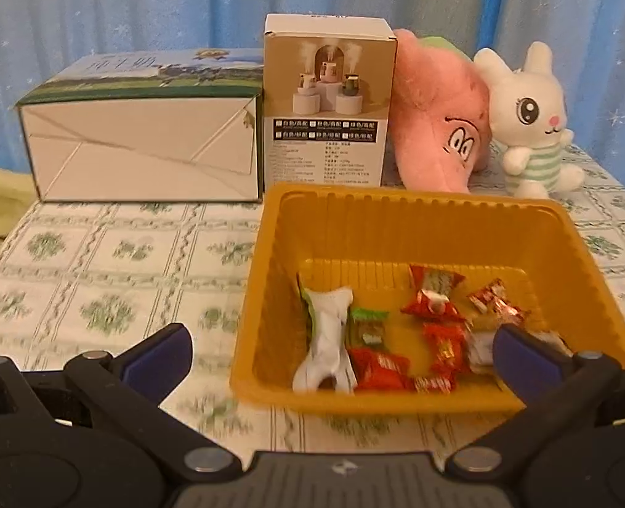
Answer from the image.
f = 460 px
The z-distance from the camera to point (531, 452) is 62 mm.
Looking through the camera, point (448, 494) is about 54 mm away.
From where the picture was taken, point (393, 48) is about 425 mm away.
The range from the camera to point (315, 407) is 242 mm.
From the viewpoint, point (547, 185) is farther than point (403, 397) by approximately 245 mm.
The camera is separated from point (432, 209) by 394 mm.
